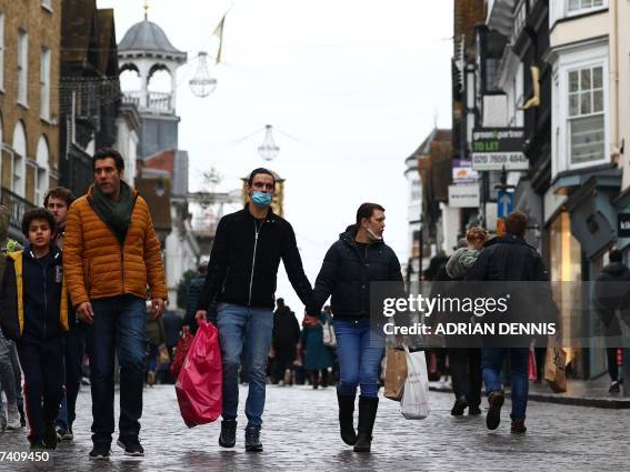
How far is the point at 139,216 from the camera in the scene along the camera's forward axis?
11.5 meters

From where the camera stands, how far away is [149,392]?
26398 mm

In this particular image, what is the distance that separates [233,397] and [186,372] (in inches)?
16.5

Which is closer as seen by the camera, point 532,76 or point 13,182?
point 532,76

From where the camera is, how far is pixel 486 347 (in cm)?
1572

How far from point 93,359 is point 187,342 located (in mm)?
2023

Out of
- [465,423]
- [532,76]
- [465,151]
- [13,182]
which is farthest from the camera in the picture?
[465,151]

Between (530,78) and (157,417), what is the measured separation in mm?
27718

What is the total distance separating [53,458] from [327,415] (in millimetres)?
6971

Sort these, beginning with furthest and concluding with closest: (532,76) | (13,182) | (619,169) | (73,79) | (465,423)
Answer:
(73,79)
(13,182)
(532,76)
(619,169)
(465,423)

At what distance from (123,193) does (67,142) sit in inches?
1822

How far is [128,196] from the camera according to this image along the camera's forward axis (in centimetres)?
1157

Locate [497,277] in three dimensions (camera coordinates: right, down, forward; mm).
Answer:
(1561, 352, 15513)

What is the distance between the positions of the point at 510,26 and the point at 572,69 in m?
14.5

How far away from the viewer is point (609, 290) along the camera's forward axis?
24310 millimetres

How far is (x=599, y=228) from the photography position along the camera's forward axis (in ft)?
113

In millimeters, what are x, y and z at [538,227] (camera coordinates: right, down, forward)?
(5124, -204, 41549)

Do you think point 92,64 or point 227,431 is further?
point 92,64

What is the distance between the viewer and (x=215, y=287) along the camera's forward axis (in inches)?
501

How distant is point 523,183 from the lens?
150 ft

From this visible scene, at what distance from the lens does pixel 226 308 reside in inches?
501

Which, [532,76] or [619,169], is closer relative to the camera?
[619,169]

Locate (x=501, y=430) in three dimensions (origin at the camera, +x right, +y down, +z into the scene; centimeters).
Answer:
(160, 167, 1557)
